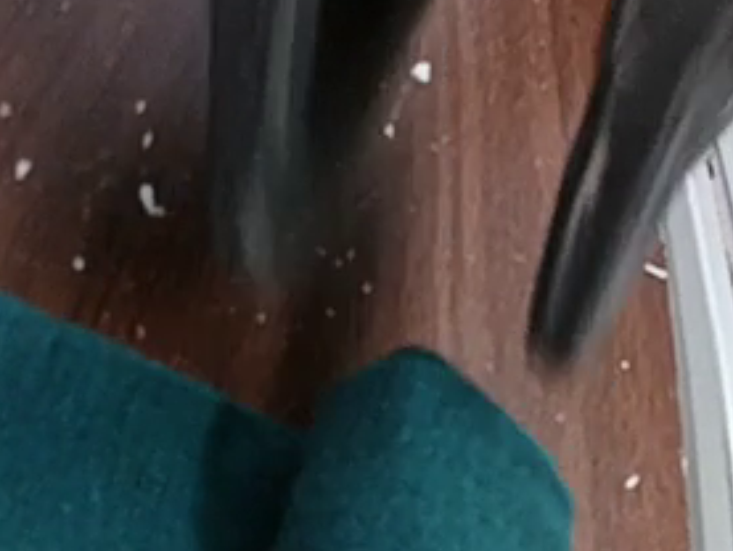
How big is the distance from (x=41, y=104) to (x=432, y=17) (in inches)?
4.06

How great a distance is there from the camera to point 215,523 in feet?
0.353

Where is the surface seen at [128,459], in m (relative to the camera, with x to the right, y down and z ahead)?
(-0.030, 0.023, 0.108)

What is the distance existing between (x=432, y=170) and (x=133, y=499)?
0.096 meters

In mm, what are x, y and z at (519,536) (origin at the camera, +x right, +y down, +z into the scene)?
(17, 28, 92)

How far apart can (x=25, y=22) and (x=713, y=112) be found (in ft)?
0.394

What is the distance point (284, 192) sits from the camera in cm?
10.5

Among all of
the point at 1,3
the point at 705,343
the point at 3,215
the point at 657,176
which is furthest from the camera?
the point at 705,343

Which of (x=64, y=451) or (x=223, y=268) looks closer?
(x=64, y=451)

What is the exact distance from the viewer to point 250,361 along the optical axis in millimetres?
132

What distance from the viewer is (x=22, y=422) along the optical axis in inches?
4.12

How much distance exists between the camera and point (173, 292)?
133 millimetres

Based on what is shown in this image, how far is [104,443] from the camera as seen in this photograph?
108 mm

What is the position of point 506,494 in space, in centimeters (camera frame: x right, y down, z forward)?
(1.5, 2.4, 9.5)

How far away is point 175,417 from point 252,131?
0.040 m

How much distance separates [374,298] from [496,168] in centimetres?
5.2

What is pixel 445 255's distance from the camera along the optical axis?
0.541 feet

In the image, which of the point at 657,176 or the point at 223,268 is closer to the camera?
the point at 657,176

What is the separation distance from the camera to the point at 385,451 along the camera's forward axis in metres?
0.093

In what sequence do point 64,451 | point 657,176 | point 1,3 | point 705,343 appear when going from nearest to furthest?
point 657,176 → point 64,451 → point 1,3 → point 705,343

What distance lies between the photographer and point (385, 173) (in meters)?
0.170

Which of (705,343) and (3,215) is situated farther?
(705,343)

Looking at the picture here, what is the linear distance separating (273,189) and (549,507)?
0.049 m
